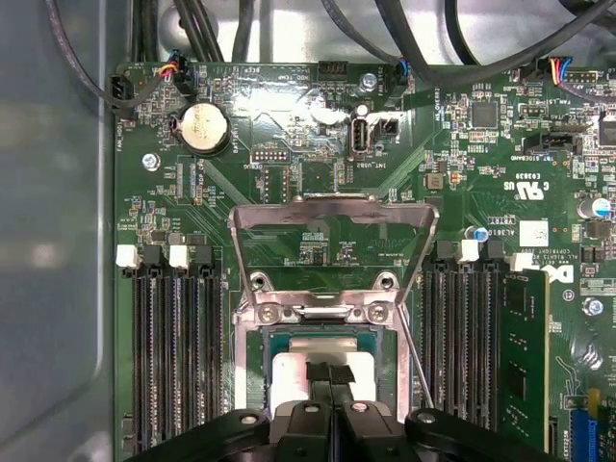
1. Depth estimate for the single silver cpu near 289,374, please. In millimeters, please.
157 mm.
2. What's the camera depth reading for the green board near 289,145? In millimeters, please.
167 mm.
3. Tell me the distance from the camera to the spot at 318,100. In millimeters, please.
168 mm.
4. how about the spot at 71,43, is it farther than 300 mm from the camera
No.
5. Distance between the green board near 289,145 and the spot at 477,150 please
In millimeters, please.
84 mm.
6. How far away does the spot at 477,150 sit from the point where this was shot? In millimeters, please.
169 mm.
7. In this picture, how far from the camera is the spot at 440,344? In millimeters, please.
166 mm.
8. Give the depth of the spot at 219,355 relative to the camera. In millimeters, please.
165 mm.
